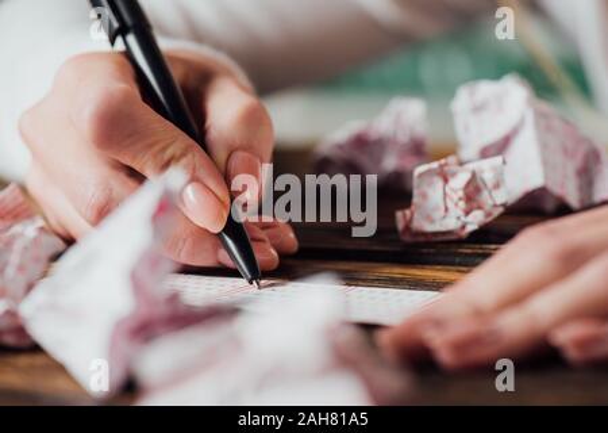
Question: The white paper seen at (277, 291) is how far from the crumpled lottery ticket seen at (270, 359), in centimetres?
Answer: About 7.5 cm

